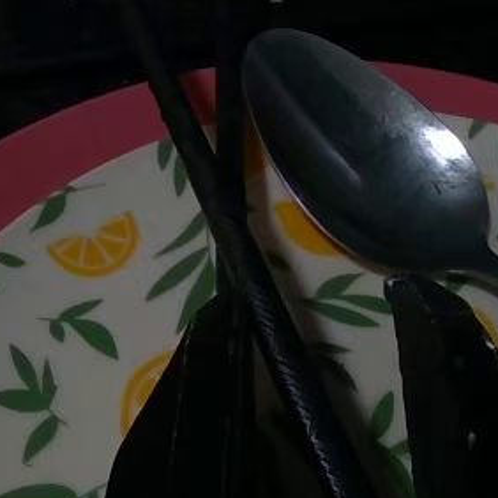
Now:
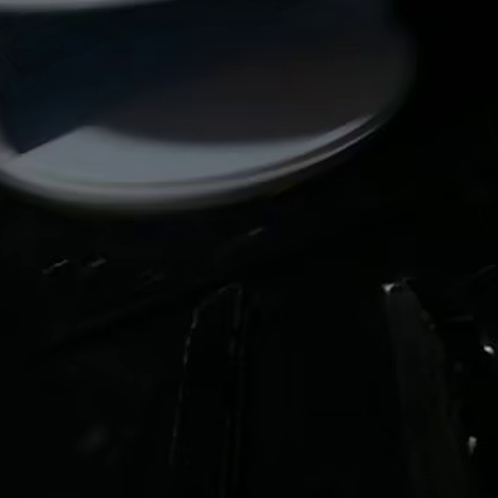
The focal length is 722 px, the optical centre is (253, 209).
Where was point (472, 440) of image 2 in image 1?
on the gripper
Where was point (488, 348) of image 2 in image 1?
on the gripper
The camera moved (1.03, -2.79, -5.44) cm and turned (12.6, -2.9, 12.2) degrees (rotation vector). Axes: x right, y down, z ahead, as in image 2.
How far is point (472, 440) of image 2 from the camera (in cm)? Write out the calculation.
Match in image 1: it moves with the camera, so can't triangulate
Depth ≈ 7.1 cm
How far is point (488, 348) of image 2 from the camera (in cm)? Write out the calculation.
Match in image 1: it moves with the camera, so can't triangulate
Depth ≈ 8.2 cm
